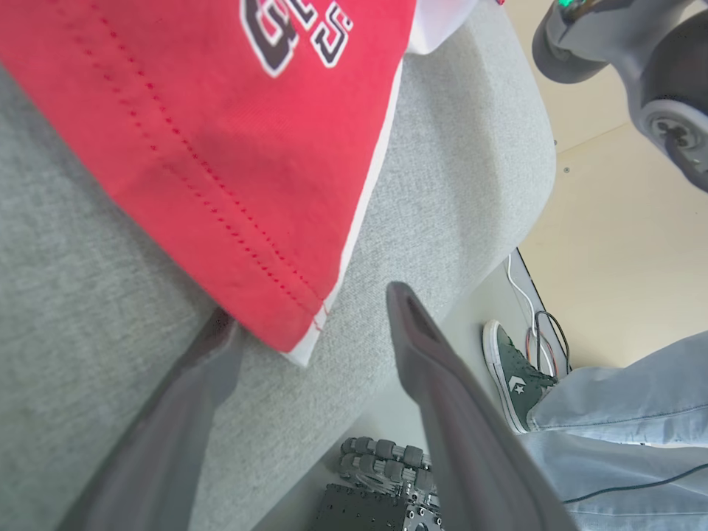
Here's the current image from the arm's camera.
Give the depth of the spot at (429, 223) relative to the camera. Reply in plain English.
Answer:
Roughly 18.6 centimetres.
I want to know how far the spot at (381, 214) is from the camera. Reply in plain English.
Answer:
The spot at (381, 214) sits about 15.3 centimetres away.
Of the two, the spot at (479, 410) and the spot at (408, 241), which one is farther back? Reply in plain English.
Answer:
I think the spot at (408, 241).
